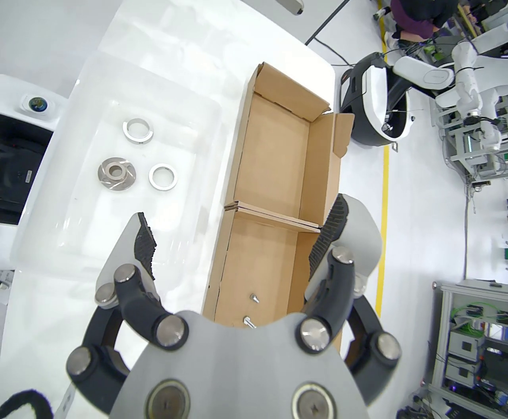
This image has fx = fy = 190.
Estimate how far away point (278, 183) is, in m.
0.465
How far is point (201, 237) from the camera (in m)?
0.375
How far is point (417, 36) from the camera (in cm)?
200.6
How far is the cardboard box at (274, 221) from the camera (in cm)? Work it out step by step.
Real size ~ 55.0 cm
Opposite edges: (252, 321), (304, 87)
Size in the image = sqrt((304 - 252)**2 + (321 - 87)**2) = 240 px
Depth = focal length * real size / size in the image = 190 * 55.0 / 240 = 43.5 cm
